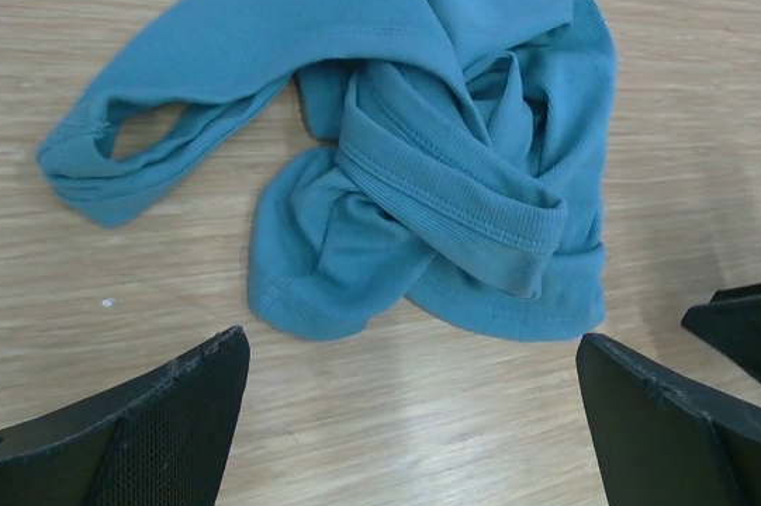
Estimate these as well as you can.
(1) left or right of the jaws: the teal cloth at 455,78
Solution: Right, judging by the image.
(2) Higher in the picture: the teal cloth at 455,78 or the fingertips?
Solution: The teal cloth at 455,78 is higher in the picture.
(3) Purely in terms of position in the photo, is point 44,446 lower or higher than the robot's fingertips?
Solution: Point 44,446 is lower in the photo.
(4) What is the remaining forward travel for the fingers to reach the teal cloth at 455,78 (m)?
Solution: Approximately 0.137 meters.
